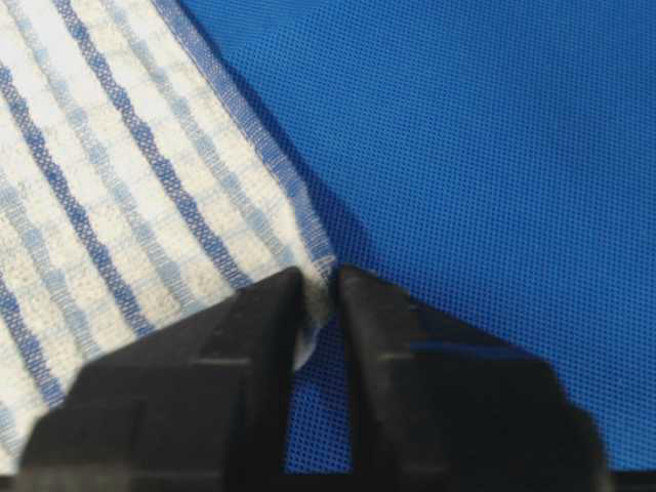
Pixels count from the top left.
In camera coordinates, the towel at pixel (103, 185) has a depth of 7 in.
In camera coordinates, the point at (65, 172) has a depth of 7 in.
In camera coordinates, the point at (473, 90) has a depth of 7 in.
In camera coordinates, the point at (653, 373) has a depth of 6 in.
In camera coordinates, the point at (111, 280) has a depth of 7 in.
In camera coordinates, the point at (385, 253) has a depth of 7 in.
The z-distance from the camera to the point at (123, 50) is 7 in.
The distance from the camera to the point at (630, 383) is 6 in.
